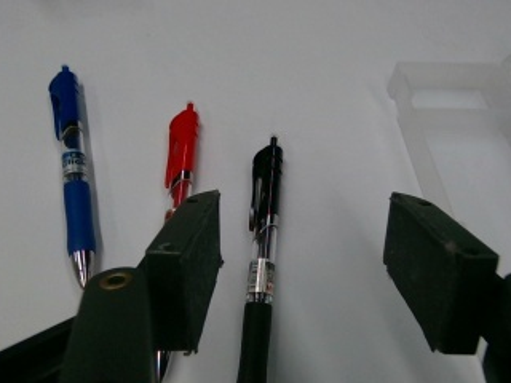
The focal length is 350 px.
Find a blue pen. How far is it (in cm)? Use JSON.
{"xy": [72, 184], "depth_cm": 17.0}
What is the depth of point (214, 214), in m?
0.096
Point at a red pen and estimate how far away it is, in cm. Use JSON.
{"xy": [182, 150], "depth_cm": 18.7}
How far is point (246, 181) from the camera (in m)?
0.190
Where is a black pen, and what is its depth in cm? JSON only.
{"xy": [265, 230], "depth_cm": 16.6}
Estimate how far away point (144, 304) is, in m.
0.060
